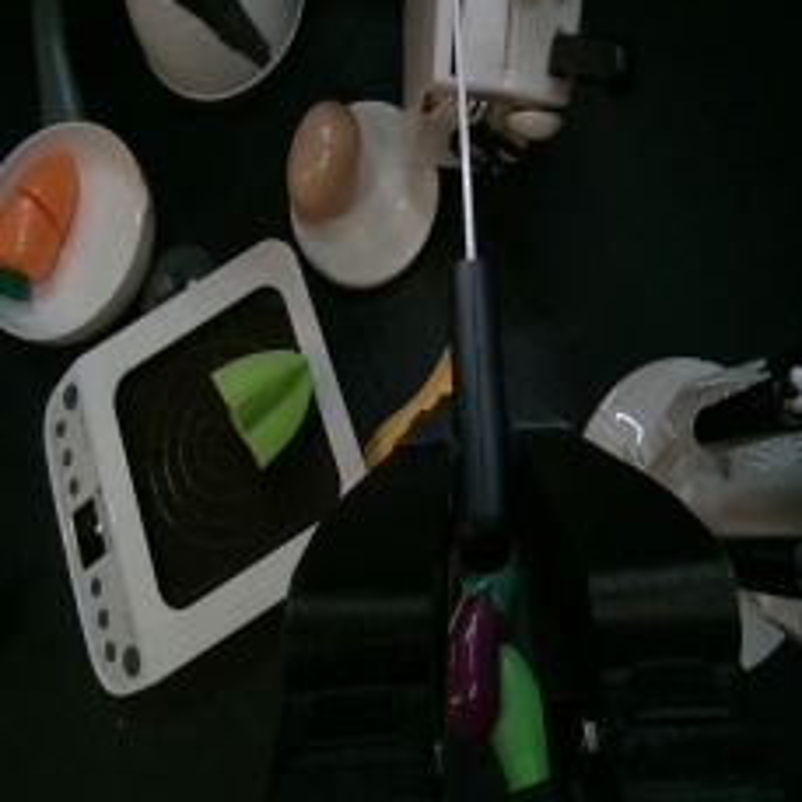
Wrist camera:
Please work out how wide the egg at (323, 152) is. Reply in plain English.
About 4.3 centimeters, judging by the image.
How far off is the egg at (323, 152) from whoever took this picture? Reply in plain English.
I'd say 33.8 centimeters.
